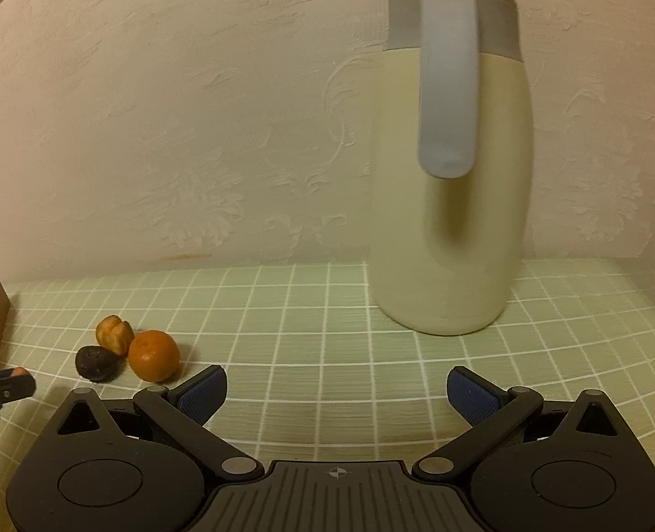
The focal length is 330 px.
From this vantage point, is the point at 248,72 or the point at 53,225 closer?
the point at 248,72

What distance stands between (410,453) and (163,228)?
36.7cm

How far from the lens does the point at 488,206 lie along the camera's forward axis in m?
0.198

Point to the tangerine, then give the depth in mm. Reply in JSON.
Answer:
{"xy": [153, 356], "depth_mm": 226}

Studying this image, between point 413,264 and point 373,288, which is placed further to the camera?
point 373,288

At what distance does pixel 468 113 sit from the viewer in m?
0.136

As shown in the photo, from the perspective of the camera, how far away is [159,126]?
319 mm

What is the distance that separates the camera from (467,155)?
0.144 m

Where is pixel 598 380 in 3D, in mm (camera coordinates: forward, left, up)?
(200, -226, -90)

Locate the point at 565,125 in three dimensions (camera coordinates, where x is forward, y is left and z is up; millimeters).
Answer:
(288, -268, 166)

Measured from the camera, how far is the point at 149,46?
0.879ft

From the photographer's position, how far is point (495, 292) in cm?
24.4

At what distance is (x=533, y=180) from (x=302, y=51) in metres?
0.285

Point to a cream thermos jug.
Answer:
[451,180]

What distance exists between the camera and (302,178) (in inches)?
13.76

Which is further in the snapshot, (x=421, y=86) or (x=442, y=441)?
(x=442, y=441)

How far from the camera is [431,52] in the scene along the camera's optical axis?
0.132m

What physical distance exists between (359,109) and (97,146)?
12.37 inches

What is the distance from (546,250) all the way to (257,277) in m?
0.363
